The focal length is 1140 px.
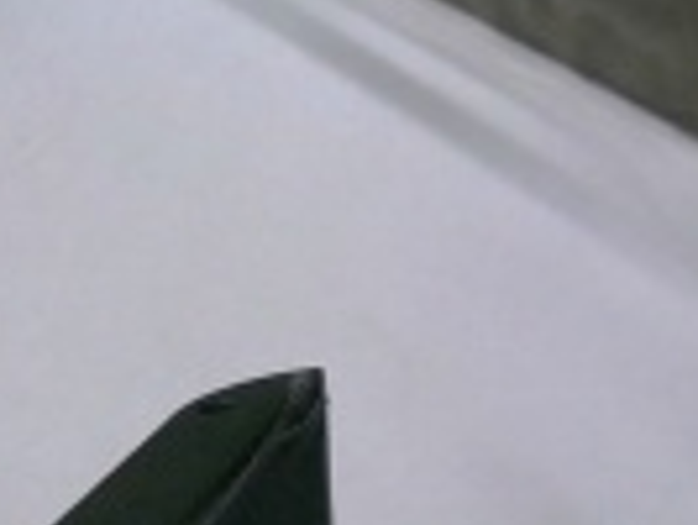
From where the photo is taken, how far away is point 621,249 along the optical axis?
205 mm

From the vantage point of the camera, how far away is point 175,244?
0.24 meters

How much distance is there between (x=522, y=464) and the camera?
180 millimetres

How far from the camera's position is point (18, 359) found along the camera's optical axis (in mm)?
227

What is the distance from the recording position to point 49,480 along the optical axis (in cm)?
20.5

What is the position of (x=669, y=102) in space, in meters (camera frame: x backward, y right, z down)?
(-0.219, 0.062, -0.032)

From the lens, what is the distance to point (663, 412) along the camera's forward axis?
0.18 metres

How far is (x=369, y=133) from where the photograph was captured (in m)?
0.25

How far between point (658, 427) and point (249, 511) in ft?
0.37

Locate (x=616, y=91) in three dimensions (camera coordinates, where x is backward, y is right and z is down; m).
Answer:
(-0.234, 0.055, -0.036)

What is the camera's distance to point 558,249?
20.9cm

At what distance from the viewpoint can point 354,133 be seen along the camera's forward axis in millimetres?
247

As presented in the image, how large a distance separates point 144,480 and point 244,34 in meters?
0.21

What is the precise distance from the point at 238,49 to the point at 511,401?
0.411 ft

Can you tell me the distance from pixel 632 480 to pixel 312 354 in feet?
0.21

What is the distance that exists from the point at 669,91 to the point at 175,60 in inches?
4.70

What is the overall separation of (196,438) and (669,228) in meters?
0.14

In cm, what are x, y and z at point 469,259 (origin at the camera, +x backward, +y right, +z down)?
(-21.3, 2.3, 0.0)
